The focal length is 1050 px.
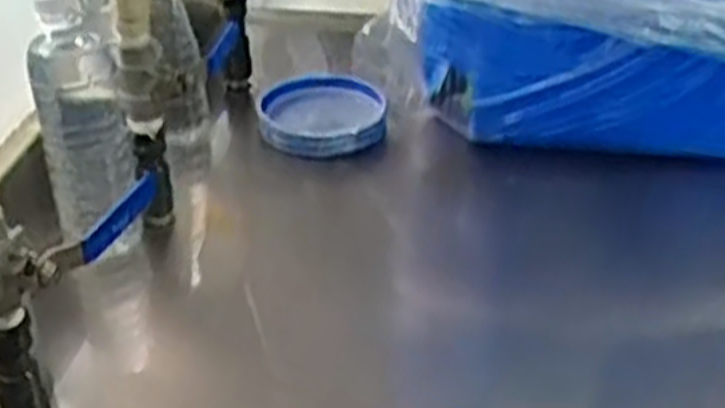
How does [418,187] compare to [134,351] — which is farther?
[418,187]

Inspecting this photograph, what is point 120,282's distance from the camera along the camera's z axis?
82.4cm

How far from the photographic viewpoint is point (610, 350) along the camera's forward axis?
992 millimetres

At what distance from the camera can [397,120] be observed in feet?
3.356

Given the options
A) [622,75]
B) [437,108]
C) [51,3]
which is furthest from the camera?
[437,108]

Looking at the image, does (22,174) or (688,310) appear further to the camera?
(688,310)

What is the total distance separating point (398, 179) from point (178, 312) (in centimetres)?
24.3

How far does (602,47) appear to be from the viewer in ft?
2.758

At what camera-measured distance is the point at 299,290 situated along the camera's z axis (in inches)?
40.91

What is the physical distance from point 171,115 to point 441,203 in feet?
0.850

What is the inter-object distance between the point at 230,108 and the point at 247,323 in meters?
0.219

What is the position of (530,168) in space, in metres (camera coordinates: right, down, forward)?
(0.147, -0.031, 0.935)

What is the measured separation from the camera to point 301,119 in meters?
0.963

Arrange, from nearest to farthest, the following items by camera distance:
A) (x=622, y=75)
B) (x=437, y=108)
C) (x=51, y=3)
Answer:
1. (x=51, y=3)
2. (x=622, y=75)
3. (x=437, y=108)

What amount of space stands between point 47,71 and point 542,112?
41.2 centimetres

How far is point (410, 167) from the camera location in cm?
97.8

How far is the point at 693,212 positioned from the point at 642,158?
2.59 inches

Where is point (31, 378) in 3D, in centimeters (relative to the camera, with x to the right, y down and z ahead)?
(-20.2, 10.6, 62.3)

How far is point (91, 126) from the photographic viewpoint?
30.00 inches

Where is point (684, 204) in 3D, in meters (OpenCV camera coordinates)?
(0.281, 0.001, 0.938)

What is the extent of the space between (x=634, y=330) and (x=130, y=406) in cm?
46.5

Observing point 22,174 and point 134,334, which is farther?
point 134,334

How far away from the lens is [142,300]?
850 mm
